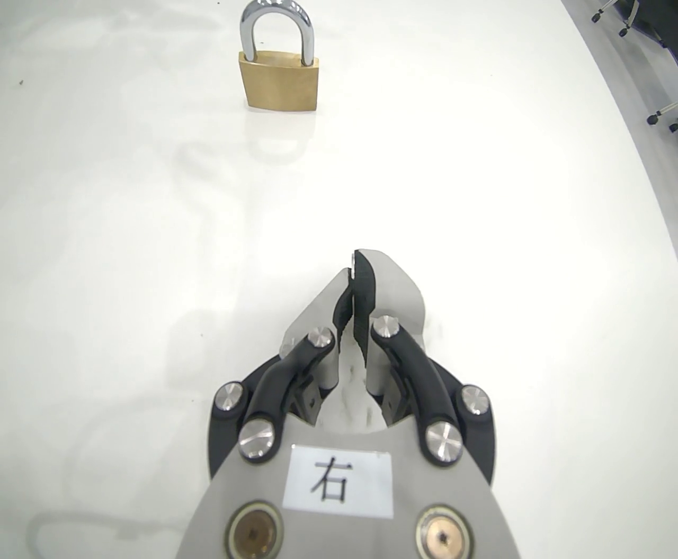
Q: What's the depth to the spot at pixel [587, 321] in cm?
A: 17.0 centimetres
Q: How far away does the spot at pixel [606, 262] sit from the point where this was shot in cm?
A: 18.6 centimetres
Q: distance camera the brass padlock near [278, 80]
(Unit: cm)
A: 14.5 centimetres
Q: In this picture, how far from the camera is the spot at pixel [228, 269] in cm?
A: 13.7 centimetres
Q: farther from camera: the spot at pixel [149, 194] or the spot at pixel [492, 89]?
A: the spot at pixel [492, 89]
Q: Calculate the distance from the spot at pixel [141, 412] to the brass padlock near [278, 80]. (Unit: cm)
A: 19.3 centimetres
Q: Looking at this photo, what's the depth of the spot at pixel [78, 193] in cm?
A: 13.3 centimetres
